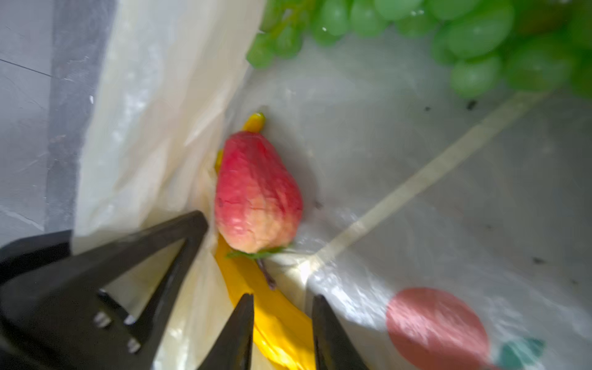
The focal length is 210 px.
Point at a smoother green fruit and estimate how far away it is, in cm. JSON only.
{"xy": [478, 72], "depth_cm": 8.7}
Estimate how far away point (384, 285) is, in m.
0.118
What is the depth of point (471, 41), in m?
0.078
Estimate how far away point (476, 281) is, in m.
0.100
